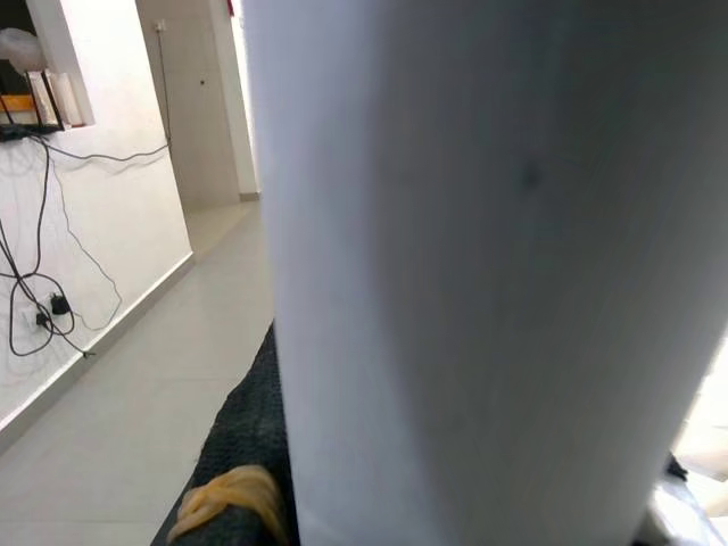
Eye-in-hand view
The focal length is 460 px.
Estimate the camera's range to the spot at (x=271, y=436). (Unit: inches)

It's about 3 in away.

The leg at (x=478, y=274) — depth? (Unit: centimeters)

Roughly 5 cm.

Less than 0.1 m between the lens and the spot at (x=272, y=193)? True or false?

true

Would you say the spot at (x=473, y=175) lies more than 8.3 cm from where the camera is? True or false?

false

